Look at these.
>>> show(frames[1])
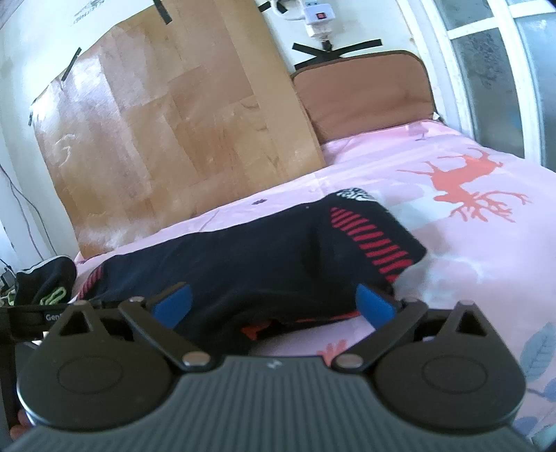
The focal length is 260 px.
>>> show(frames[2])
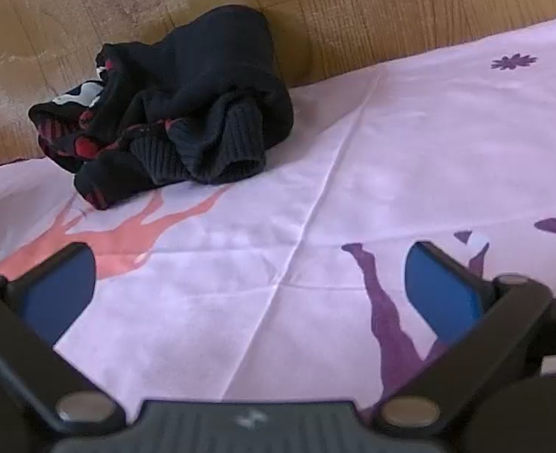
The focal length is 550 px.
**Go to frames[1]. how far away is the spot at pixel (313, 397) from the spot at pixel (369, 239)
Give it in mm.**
148

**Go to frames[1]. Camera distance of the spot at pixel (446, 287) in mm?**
145

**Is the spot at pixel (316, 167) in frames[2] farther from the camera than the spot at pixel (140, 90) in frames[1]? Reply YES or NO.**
NO.

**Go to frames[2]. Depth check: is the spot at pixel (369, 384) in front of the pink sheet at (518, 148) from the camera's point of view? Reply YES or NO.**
YES.

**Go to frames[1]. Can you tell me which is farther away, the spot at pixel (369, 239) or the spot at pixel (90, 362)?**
spot at pixel (369, 239)

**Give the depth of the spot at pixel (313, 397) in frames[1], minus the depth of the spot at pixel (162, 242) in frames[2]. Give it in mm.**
-289

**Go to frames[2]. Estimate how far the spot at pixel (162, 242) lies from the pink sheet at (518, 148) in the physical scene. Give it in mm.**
215

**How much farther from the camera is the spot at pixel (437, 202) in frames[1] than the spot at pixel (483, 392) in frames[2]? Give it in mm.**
175

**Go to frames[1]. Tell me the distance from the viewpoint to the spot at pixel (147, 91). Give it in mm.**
476

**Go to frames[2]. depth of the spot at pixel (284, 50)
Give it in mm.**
470

